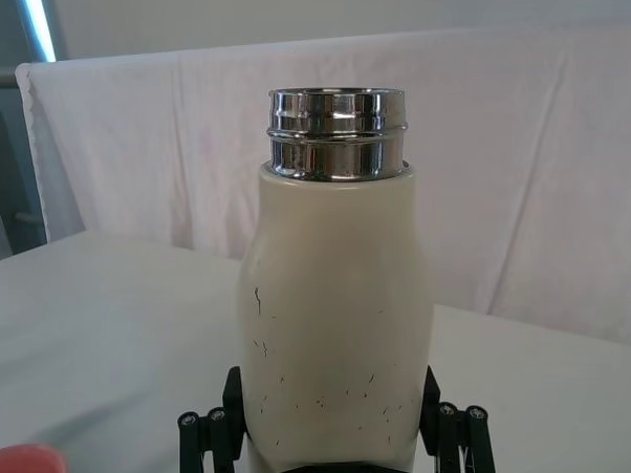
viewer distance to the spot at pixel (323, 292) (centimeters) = 12
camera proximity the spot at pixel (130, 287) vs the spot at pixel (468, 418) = spot at pixel (468, 418)
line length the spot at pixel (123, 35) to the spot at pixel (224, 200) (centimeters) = 63
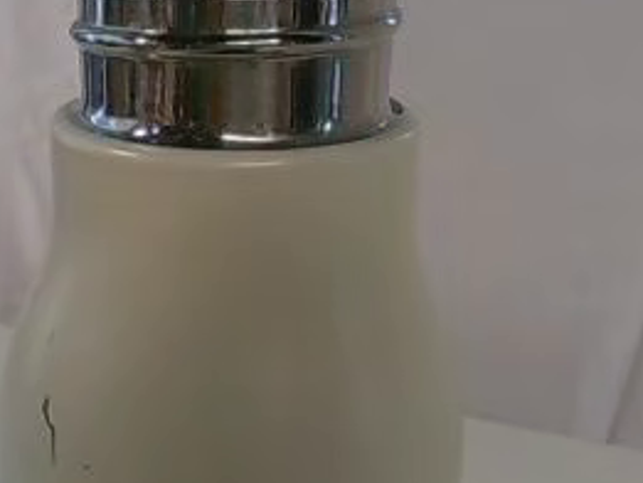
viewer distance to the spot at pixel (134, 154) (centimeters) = 11
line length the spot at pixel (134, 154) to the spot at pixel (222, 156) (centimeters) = 1
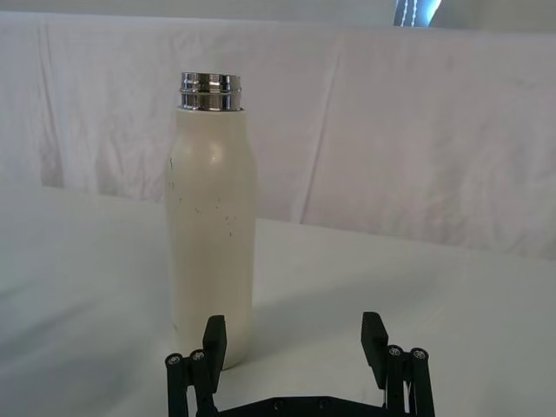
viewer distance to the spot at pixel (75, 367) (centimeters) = 27
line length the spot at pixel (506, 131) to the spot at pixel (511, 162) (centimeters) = 5
